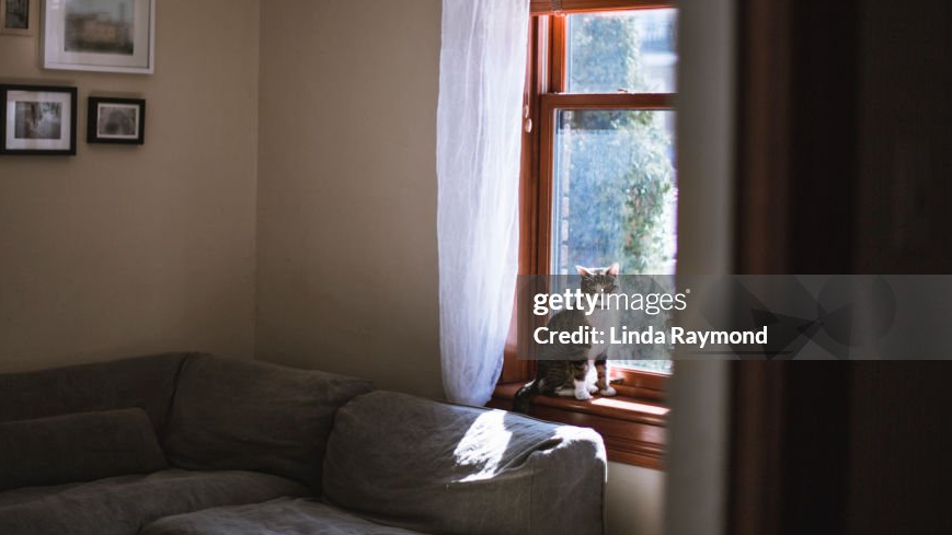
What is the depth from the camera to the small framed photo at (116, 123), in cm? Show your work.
Edge pixels: (87, 120), (145, 120)
True size parallel to the image plane ~ 23.2 cm
Size in the image = 145 - 87 = 58 px
Focal length ~ 1030 px
Depth = focal length * true size / size in the image = 1030 * 23.2 / 58 = 412.0 cm
